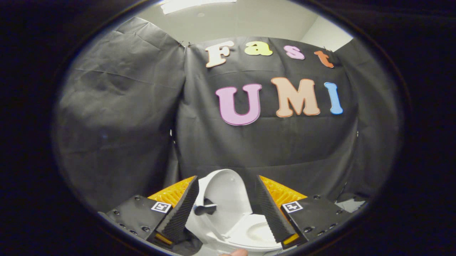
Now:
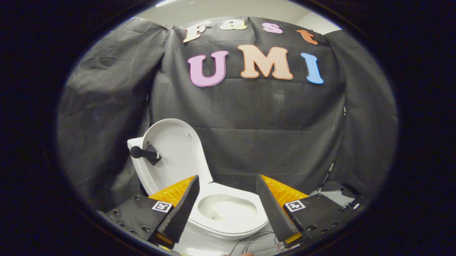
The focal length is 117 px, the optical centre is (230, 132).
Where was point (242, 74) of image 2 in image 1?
[277, 113]
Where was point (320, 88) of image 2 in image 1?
[340, 118]
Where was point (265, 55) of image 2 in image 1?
[297, 90]
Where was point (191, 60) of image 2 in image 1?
[220, 92]
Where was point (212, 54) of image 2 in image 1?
[244, 88]
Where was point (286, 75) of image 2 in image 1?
[314, 110]
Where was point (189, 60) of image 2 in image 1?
[218, 92]
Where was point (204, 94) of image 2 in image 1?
[237, 132]
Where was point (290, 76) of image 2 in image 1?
[318, 112]
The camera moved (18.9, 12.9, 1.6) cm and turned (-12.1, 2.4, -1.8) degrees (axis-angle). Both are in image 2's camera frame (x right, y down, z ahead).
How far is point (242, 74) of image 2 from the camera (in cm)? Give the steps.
Same point in image 1: (277, 113)
Lens distortion: too large to triangulate
Depth by eye ≈ 63.1 cm
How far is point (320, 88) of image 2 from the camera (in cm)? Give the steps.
Same point in image 1: (340, 118)
Lens distortion: too large to triangulate
Depth by eye ≈ 57.8 cm
